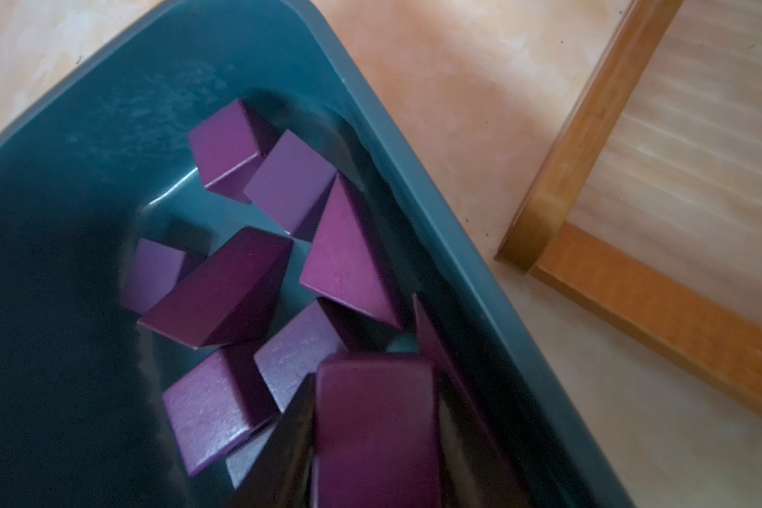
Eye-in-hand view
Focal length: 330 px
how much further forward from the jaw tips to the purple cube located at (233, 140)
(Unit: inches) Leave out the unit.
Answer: 2.9
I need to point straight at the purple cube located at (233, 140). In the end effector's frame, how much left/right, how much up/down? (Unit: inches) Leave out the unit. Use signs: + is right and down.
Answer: [-2.3, -1.9]
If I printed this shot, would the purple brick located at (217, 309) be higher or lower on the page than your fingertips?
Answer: higher
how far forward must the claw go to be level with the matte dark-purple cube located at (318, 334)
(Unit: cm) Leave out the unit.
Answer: 2.0
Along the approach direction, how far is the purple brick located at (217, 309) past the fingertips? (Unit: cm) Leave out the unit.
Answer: 3.3
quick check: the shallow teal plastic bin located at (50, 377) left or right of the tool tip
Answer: left
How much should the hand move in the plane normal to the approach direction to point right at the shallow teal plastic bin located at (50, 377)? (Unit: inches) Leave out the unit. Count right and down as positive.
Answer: [-4.7, 0.8]
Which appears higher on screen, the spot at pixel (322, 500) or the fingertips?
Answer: the fingertips
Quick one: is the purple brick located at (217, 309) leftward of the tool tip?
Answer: yes
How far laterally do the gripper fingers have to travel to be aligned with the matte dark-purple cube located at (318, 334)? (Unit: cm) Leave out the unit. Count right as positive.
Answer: -1.9
